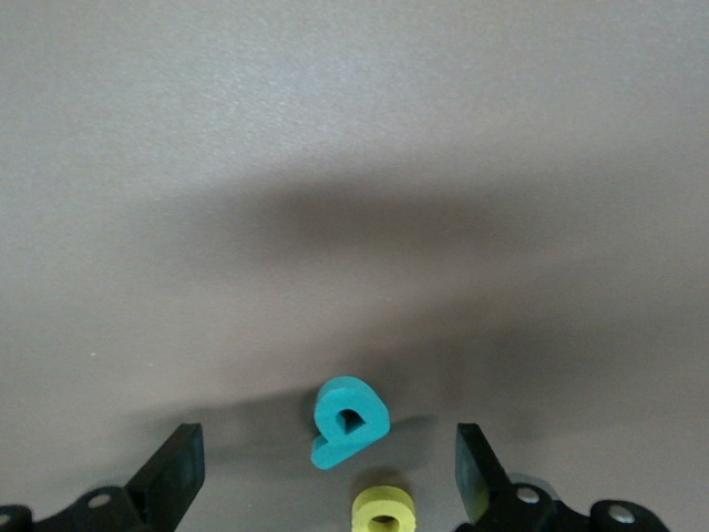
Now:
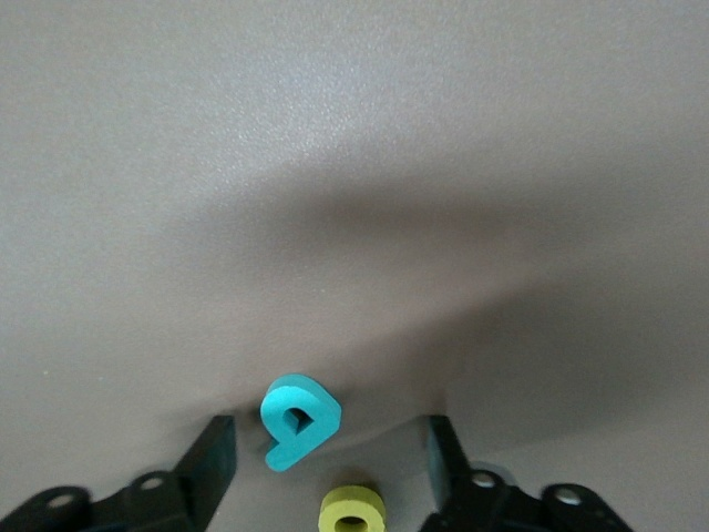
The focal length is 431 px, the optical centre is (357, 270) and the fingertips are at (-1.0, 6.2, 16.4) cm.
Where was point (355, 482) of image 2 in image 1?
[388, 482]
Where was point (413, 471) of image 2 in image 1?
[442, 474]
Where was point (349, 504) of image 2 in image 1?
[384, 504]
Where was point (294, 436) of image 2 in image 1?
[343, 436]
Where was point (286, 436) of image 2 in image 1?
[336, 435]
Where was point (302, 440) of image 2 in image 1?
[352, 440]
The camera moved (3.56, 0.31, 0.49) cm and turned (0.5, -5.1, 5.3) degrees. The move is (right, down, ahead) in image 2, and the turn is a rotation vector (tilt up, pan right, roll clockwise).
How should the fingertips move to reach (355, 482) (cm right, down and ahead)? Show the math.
In image 1: (388, 482)
Lens distortion: small
Without the rotation = (388, 482) rotated by (-0.5, 5.1, -5.3) degrees = (447, 484)
Disparity in x = 447 - 355 = 92 px
Pixels from centre = 447 - 357 = 90 px
Depth = (focal length · move right - pixels from centre · move ahead) / disparity = (431 · 3.56 - 90 · 0.49) / 92 = (1534.36 - 44.1) / 92 = 1490.26 / 92 = 16.2 cm
Right of the camera = (x - centre x) · depth / focal length = (355 - 357) · 16.2 / 431 = -0.1 cm
Down from the camera = (y - centre y) · depth / focal length = (482 - 270) · 16.2 / 431 = 8.0 cm
Offset = (right, down, depth) - fingertips = (-0.1, 8.0, 16.2) - (-1.0, 6.2, 16.4) = (0.9, 1.8, -0.2) cm
Between the fingers? maybe
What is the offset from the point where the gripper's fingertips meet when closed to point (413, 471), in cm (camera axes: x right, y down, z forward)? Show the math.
In image 1: (442, 474)
Lens distortion: small
Without the rotation = (442, 474) rotated by (-0.5, 5.1, -5.3) degrees = (502, 473)
Disparity in x = 502 - 413 = 89 px
Pixels from centre = 502 - 357 = 145 px
Depth = (focal length · move right - pixels from centre · move ahead) / disparity = (431 · 3.56 - 145 · 0.49) / 89 = (1534.36 - 71.05) / 89 = 1463.31 / 89 = 16.4 cm
Right of the camera = (x - centre x) · depth / focal length = (413 - 357) · 16.4 / 431 = 2.1 cm
Down from the camera = (y - centre y) · depth / focal length = (471 - 270) · 16.4 / 431 = 7.6 cm
Offset = (right, down, depth) - fingertips = (2.1, 7.6, 16.4) - (-1.0, 6.2, 16.4) = (3.1, 1.4, 0.0) cm
Between the fingers? maybe
